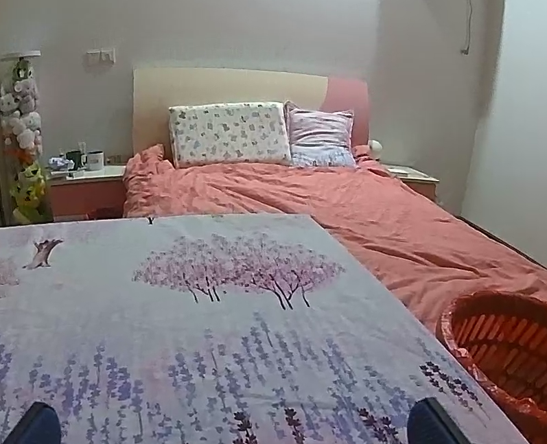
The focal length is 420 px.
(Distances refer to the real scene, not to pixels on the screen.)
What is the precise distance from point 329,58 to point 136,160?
1425 millimetres

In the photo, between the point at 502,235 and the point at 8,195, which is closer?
the point at 8,195

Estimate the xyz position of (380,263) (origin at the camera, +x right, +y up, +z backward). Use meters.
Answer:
(0.332, -0.120, -1.276)

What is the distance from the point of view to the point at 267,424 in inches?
11.18

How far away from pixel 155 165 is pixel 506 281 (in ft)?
5.539

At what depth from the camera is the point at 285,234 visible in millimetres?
663

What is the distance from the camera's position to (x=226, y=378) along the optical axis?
0.331 metres

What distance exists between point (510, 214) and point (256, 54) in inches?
85.90

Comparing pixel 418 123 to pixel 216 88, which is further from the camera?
pixel 418 123

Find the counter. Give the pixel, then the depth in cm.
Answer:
[101,366], 32.4 cm

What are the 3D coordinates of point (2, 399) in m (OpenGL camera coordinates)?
(-0.215, -0.134, -0.263)

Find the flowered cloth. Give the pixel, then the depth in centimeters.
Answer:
(74, 324), 37.6 centimeters

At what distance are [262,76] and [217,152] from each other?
604 mm

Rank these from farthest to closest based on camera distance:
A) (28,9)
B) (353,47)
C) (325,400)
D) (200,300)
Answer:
(353,47), (28,9), (200,300), (325,400)

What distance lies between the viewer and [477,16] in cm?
287.0

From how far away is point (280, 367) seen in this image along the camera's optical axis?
1.152ft

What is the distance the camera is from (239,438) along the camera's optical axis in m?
0.268

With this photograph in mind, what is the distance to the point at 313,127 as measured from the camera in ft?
8.471

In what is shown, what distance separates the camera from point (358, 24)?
264.3 centimetres
